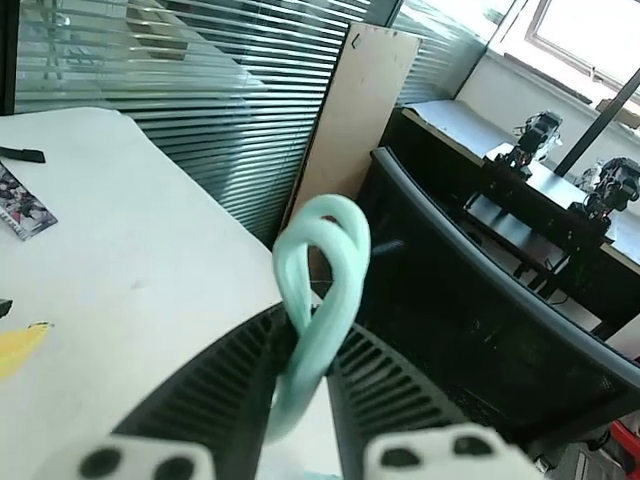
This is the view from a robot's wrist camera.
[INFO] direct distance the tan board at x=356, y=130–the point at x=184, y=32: 61 centimeters
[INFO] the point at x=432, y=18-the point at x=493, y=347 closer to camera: The point at x=493, y=347
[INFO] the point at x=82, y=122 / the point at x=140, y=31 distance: 18 centimeters
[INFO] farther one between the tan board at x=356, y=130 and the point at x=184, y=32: The tan board at x=356, y=130
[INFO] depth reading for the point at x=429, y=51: 146 centimeters
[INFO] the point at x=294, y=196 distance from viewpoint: 125 centimeters
